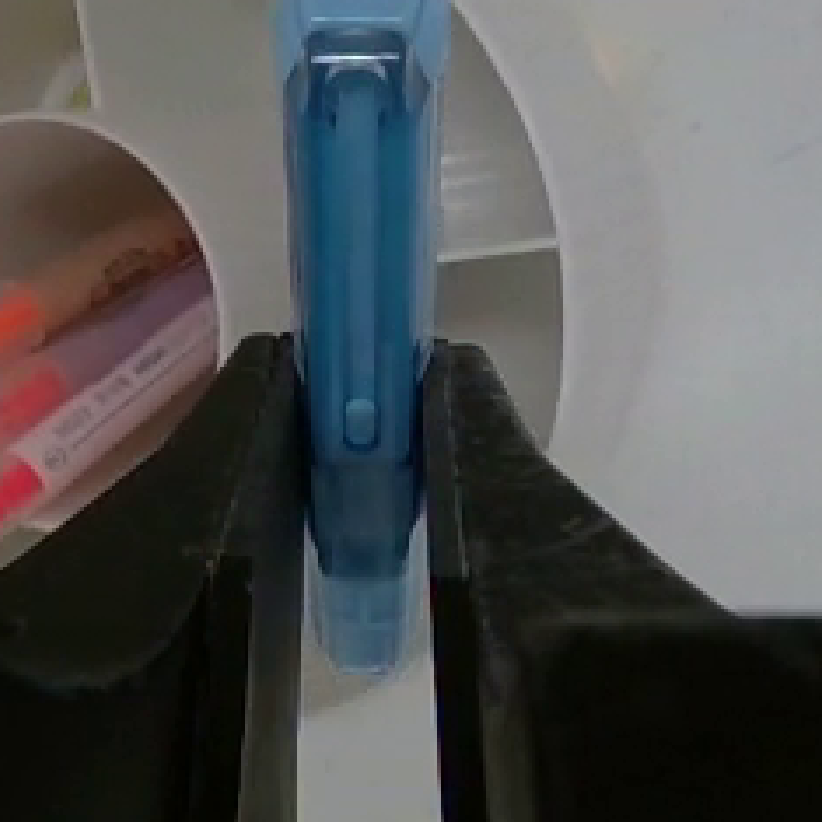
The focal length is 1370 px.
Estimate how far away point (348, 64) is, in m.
0.105
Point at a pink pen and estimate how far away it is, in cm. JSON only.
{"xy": [169, 358], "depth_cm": 22.0}
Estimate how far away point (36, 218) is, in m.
0.221
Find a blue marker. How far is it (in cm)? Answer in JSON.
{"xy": [365, 22], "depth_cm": 10.7}
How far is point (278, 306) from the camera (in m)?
0.199
